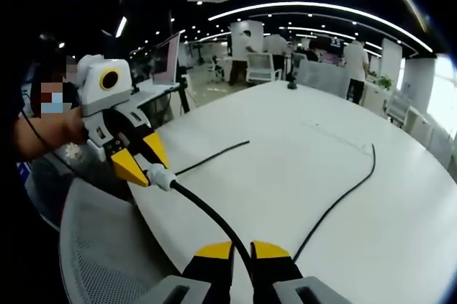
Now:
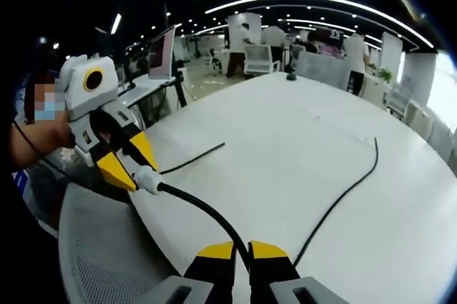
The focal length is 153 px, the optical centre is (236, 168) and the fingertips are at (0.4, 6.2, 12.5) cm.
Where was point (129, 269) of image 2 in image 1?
[130, 268]
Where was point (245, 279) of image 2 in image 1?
[245, 279]
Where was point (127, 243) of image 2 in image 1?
[128, 241]
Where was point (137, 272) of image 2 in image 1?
[138, 271]
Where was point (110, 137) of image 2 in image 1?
[121, 135]
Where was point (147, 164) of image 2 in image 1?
[159, 163]
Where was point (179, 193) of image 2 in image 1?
[185, 193]
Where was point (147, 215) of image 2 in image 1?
[149, 215]
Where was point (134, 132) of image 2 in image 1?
[147, 132]
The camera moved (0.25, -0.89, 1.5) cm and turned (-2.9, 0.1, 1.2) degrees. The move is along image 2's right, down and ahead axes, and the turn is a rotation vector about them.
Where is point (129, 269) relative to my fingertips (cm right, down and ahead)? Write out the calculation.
Same point in image 1: (130, 268)
Lens distortion: too large to triangulate
Depth ≈ 16.2 cm
Right of the camera ≈ -17.6 cm
Down from the camera ≈ 16.8 cm
From the fingertips = (right, down, depth) - fingertips = (-17.6, 16.8, 16.2) - (0.4, 6.2, 12.5) = (-18.0, 10.6, 3.7) cm
Between the fingers? no
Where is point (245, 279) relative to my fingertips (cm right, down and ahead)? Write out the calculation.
Same point in image 1: (245, 279)
Lens distortion: too large to triangulate
Depth ≈ 18.7 cm
Right of the camera ≈ 1.3 cm
Down from the camera ≈ 17.1 cm
From the fingertips = (right, down, depth) - fingertips = (1.3, 17.1, 18.7) - (0.4, 6.2, 12.5) = (0.9, 10.9, 6.2) cm
Between the fingers? no
